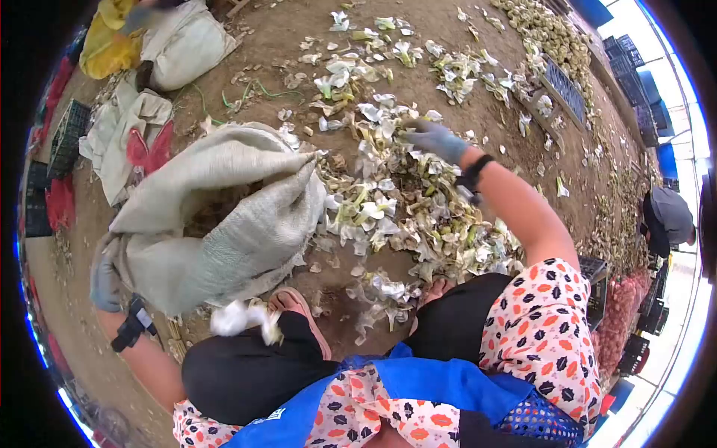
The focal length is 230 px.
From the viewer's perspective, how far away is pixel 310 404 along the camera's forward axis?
16.5 centimetres

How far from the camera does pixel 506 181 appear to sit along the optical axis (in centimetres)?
31.2

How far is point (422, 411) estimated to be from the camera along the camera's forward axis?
126 mm

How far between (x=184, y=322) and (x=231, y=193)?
56.3 centimetres

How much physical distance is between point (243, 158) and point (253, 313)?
22.7cm

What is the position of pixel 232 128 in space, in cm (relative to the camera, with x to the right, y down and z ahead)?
(-27.1, -19.5, 37.0)

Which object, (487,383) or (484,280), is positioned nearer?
(487,383)

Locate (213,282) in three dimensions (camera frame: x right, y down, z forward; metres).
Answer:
(-0.251, 0.091, 0.303)

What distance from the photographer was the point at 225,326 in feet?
0.733

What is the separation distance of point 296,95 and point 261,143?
30.8cm

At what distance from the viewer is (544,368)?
0.115 m

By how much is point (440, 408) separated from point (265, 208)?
337 mm

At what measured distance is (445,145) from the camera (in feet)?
1.280

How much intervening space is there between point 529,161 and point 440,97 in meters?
0.424

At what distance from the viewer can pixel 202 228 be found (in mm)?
377

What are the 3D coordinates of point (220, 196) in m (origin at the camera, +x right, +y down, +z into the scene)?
(-0.314, -0.062, 0.410)

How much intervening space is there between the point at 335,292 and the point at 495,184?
0.476 metres

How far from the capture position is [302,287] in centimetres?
59.3

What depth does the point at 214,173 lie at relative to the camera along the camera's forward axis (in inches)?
10.67
